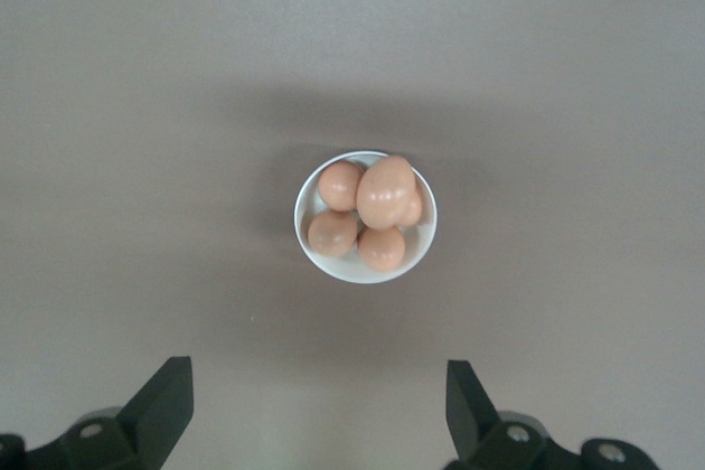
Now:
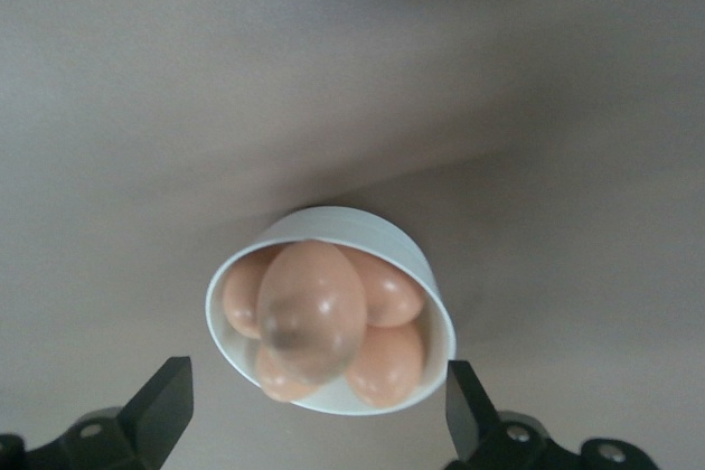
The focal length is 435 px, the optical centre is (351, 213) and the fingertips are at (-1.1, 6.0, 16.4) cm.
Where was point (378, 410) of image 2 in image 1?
[372, 277]
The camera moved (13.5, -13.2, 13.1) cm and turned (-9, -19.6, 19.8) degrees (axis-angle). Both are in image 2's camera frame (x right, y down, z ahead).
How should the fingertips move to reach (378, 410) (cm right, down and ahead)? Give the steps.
In image 1: (372, 277)
Lens distortion: small
With the camera's turn undone = (372, 277) rotated by (9, 19.6, -19.8) degrees = (537, 173)
Shift in y = 173 − 410 = -237 px
Pixels from centre = 173 − 213 = -40 px
Depth = (focal length × move down − pixels from centre × move ahead) / shift = (435 × (-13.2) − (-40) × 13.1) / (-237) = (-5742 − (-524)) / (-237) = -5218 / (-237) = 22.0 cm
Right of the camera = (x − centre x) × depth / focal length = (378 − 351) × 22.0 / 435 = 1.4 cm
Down from the camera = (y − centre y) × depth / focal length = (410 − 213) × 22.0 / 435 = 10.0 cm
From the fingertips = (right, down, depth) − fingertips = (1.4, 10.0, 22.0) − (-1.1, 6.0, 16.4) = (2.5, 4.0, 5.6) cm
Between the fingers? no
